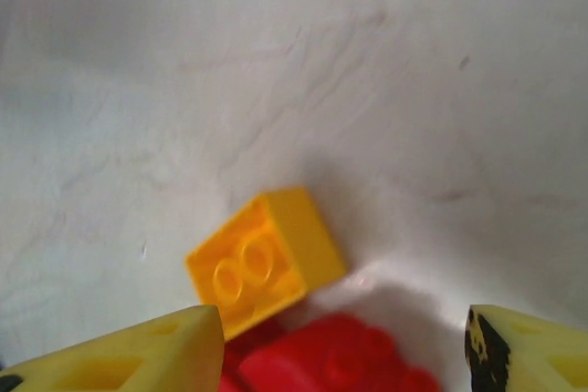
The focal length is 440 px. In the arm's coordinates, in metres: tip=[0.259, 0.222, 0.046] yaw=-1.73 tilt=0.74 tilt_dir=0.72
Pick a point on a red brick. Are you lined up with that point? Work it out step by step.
Red brick: at (342, 374)
Going straight down, the gripper lands at: (417, 286)
Offset right in the image ≈ -0.009 m
Offset up in the image ≈ -0.019 m
Image right, in the arm's axes = (cos(yaw), sin(yaw)) = (cos(-1.73), sin(-1.73)) = (-0.159, -0.987)
Image up, in the arm's axes = (-sin(yaw), cos(yaw)) = (0.987, -0.159)
Move = offset right * image right + offset up * image up = -0.009 * (-0.159, -0.987) + (-0.019) * (0.987, -0.159) = (-0.017, 0.012) m
Goal = tip + move = (0.259, 0.222) + (-0.017, 0.012) = (0.242, 0.234) m
Length of the move = sqrt((-0.017)^2 + 0.012^2) = 0.021 m
Lined up (within 0.02 m)? 0.021 >= 0.02, so no
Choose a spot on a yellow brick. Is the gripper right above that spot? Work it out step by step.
Yellow brick: at (265, 256)
Going straight down, the gripper lands at: (417, 286)
Offset right in the image ≈ -0.040 m
Offset up in the image ≈ 0.007 m
Image right, in the arm's axes = (cos(yaw), sin(yaw)) = (cos(-1.73), sin(-1.73)) = (-0.159, -0.987)
Image up, in the arm's axes = (-sin(yaw), cos(yaw)) = (0.987, -0.159)
Move = offset right * image right + offset up * image up = -0.040 * (-0.159, -0.987) + 0.007 * (0.987, -0.159) = (0.013, 0.038) m
Goal = tip + move = (0.259, 0.222) + (0.013, 0.038) = (0.272, 0.260) m
Length of the move = sqrt(0.013^2 + 0.038^2) = 0.040 m
Lined up (within 0.02 m)? 0.040 >= 0.02, so no
